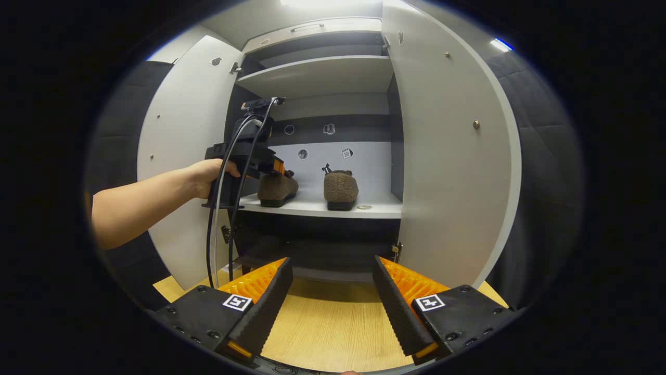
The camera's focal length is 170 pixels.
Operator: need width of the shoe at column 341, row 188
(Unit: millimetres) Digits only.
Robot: 76
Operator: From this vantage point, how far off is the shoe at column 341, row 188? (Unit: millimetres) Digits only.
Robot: 353
